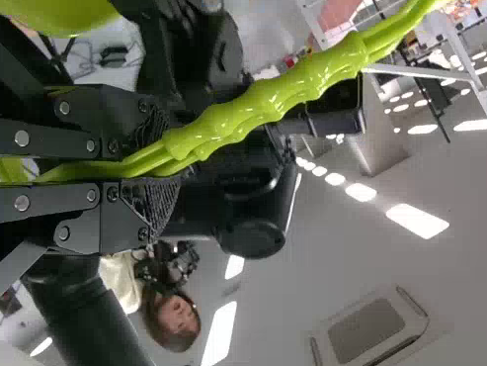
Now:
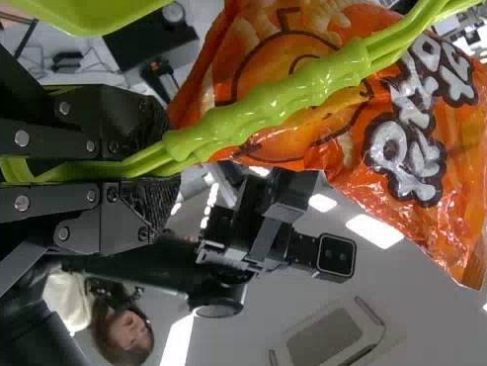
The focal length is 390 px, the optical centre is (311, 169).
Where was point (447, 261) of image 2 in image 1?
moved
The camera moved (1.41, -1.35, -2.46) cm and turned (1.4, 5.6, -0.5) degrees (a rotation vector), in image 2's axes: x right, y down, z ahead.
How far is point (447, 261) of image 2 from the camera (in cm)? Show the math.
Match in image 1: it moved, so can't triangulate
Depth ≈ 21.5 cm
